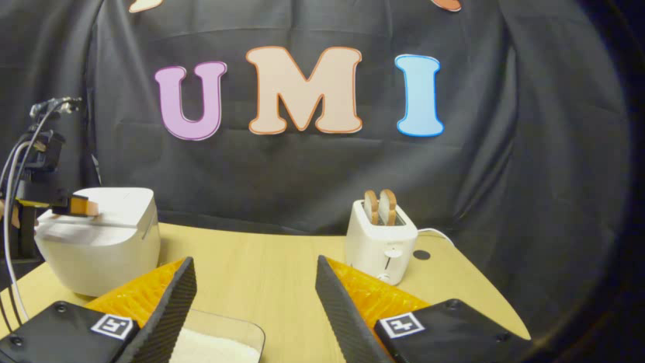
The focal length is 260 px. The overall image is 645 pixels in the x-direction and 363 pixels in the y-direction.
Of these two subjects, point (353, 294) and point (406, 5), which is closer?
point (353, 294)

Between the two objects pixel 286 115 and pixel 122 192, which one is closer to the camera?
pixel 122 192

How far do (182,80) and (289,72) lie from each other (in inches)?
15.36

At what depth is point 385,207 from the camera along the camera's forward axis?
0.593 metres

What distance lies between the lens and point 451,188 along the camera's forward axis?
0.863 meters

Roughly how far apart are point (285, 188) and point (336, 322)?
0.766 m

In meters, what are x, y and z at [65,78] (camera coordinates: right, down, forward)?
(-0.910, -0.423, 0.458)

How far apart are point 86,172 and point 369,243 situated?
1044 mm

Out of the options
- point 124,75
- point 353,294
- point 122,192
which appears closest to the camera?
point 353,294

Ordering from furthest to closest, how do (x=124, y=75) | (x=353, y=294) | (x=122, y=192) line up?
(x=124, y=75) > (x=122, y=192) > (x=353, y=294)

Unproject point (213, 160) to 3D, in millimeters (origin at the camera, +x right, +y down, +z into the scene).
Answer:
(-383, -81, 817)

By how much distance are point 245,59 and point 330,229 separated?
736 millimetres

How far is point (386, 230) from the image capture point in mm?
522

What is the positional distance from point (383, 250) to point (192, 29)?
0.980m

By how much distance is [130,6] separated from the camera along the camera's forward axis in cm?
55.6

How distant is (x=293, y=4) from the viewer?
64.8cm

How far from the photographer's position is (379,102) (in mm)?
777

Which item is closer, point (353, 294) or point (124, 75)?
point (353, 294)

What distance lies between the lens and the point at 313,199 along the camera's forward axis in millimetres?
875

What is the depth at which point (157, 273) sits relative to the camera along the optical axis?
0.345 ft

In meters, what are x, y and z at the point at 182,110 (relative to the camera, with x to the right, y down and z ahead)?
(-0.487, -0.285, 0.752)

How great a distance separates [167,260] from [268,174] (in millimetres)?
460

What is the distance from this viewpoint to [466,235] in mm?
915
